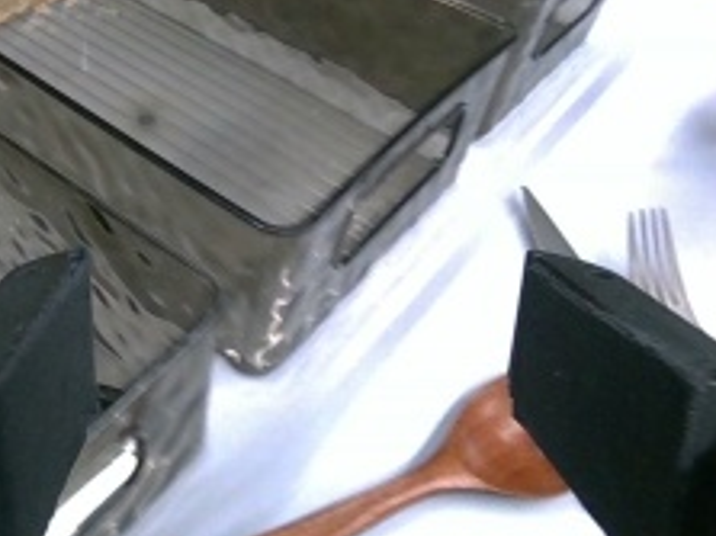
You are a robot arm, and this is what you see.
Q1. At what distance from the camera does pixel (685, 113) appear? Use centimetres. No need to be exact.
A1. 41 cm

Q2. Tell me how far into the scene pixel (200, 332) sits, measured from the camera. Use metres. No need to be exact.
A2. 0.16 m

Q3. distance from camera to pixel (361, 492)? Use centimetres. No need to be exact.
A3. 22 cm

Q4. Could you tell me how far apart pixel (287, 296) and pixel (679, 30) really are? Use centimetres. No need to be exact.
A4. 37 cm

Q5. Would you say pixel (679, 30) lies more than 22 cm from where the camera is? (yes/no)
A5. yes

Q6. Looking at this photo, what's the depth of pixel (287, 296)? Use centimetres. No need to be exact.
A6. 21 cm

